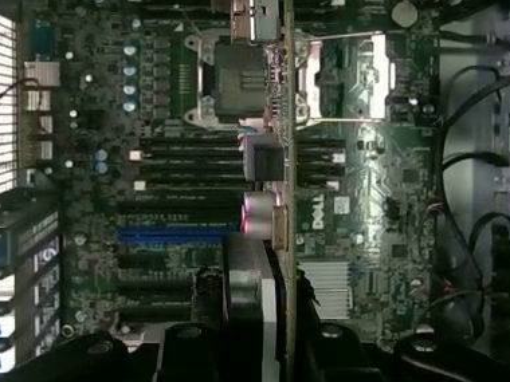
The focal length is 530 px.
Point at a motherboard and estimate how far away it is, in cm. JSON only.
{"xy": [138, 132], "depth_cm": 39.5}
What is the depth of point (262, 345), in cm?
11.4
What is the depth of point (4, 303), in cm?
29.0
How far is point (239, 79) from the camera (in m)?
0.39
